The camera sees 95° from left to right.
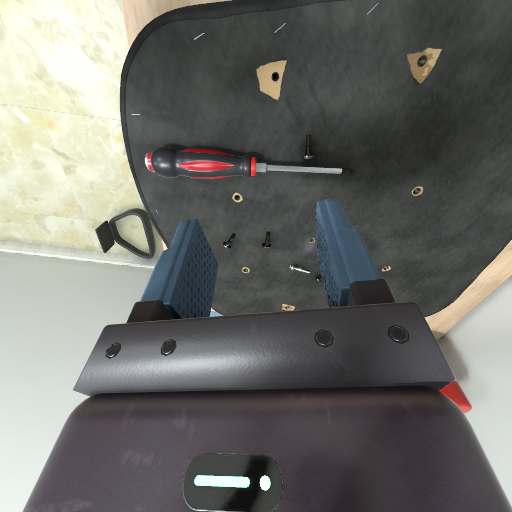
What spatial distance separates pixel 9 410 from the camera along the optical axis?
2.995 feet

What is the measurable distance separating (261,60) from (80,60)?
1222 mm

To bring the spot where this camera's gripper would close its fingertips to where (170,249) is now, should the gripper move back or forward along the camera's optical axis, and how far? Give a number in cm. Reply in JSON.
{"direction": "back", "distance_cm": 2.4}

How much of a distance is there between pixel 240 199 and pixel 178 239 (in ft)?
0.729

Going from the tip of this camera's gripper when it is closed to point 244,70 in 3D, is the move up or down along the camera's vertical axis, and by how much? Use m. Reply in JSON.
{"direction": "up", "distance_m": 0.173}

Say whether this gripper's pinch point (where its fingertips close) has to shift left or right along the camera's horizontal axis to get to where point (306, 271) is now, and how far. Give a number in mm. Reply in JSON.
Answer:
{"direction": "right", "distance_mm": 82}

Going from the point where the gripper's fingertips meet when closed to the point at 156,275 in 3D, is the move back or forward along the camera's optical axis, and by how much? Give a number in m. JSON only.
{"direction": "back", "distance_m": 0.034}

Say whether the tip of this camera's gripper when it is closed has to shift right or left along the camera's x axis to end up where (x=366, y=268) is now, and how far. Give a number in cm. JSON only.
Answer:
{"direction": "right", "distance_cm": 3.5}

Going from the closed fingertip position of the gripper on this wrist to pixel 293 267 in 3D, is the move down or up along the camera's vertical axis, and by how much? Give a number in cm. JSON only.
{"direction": "down", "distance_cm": 3.0}

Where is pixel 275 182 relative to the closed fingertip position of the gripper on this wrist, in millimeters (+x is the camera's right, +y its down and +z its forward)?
(22, -85, 172)

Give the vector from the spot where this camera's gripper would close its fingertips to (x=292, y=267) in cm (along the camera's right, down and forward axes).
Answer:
(5.7, 3.0, 25.3)

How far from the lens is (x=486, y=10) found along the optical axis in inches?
7.87

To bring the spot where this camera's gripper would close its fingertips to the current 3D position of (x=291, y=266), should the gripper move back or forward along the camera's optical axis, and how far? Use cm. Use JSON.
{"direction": "forward", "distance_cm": 25.4}

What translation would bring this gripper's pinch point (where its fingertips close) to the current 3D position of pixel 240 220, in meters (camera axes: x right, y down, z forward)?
(-0.026, -0.041, 0.211)

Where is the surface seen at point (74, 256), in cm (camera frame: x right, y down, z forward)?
(-122.1, 0.3, 156.9)

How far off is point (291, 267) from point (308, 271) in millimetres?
33

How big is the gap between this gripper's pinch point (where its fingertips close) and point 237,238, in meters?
0.235

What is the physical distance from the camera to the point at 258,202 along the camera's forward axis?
32.2cm

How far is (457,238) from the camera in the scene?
34.6 centimetres

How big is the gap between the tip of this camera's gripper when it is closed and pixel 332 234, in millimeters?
46
